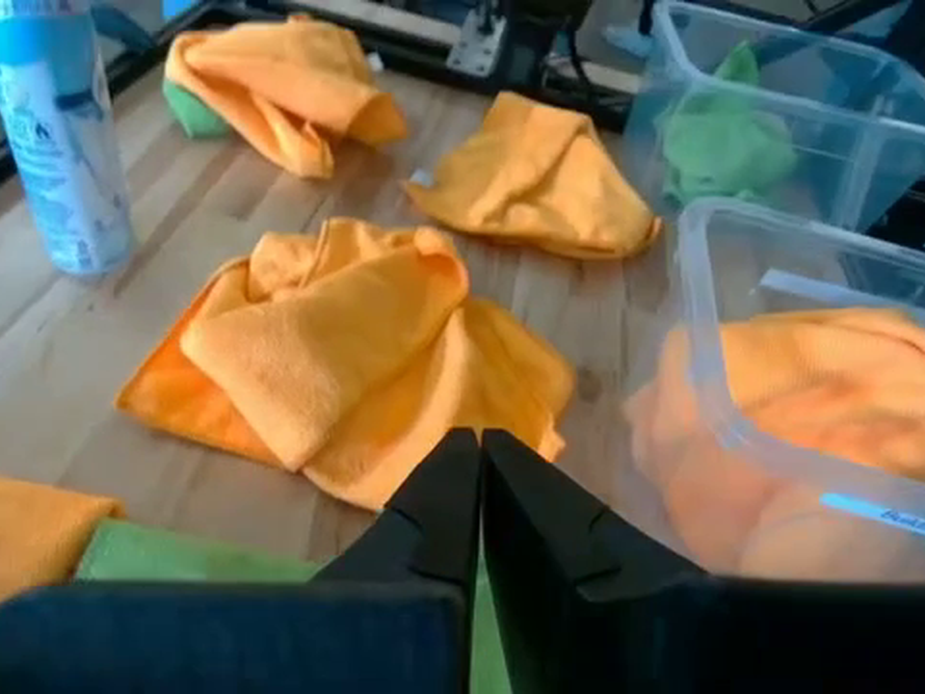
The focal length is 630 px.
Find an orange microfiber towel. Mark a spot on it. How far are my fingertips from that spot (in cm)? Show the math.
Where the fingertips would meet: at (484, 462), depth ~ 11.0 cm
Orange microfiber towel: at (334, 355), depth ~ 35.5 cm
Forward = object depth - fingertip depth = 35.5 - 11.0 = 24.5 cm
Right of the fingertips ~ -6.3 cm
Down from the fingertips ~ -1.7 cm
Distance = sqrt(forward**2 + right**2 + down**2) = sqrt(24.5**2 + (-6.3)**2 + (-1.7)**2) = 25.4 cm
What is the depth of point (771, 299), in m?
0.384
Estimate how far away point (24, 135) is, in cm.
35.4
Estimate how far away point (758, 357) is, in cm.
34.2
